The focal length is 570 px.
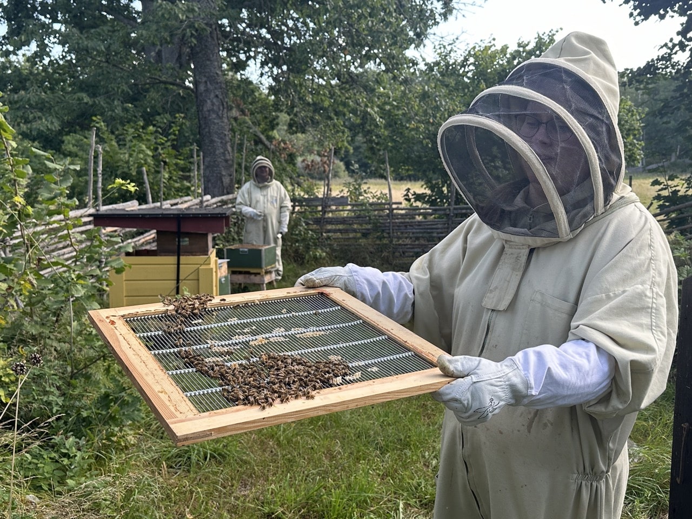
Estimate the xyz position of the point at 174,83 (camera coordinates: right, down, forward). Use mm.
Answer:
(-3845, -3955, 12703)

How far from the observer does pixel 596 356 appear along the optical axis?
150cm

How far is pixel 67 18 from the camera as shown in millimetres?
13328

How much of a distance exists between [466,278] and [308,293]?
0.64 meters

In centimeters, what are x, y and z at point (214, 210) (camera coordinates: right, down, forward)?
(-107, -40, 458)

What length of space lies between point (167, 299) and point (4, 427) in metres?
1.89

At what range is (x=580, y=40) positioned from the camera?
1.80 m

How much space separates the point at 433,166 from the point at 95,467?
1004cm

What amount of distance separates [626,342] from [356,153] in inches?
1456

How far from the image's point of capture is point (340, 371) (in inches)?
66.3

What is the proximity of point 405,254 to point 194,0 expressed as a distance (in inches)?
258

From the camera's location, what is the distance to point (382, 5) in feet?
36.2

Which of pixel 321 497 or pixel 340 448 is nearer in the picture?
pixel 321 497

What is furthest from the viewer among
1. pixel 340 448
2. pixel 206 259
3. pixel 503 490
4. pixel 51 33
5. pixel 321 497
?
pixel 51 33

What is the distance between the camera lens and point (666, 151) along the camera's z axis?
8.13 m

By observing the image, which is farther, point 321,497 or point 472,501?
point 321,497

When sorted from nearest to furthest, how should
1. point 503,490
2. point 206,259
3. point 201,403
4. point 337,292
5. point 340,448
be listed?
point 201,403 < point 503,490 < point 337,292 < point 340,448 < point 206,259

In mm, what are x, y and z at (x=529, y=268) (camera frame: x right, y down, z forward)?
(596, 31, 1837)

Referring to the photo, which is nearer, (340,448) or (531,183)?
(531,183)

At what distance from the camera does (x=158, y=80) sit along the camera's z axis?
502 inches

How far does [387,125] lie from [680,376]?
38.3ft

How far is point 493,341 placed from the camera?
1.88m

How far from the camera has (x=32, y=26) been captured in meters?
12.3
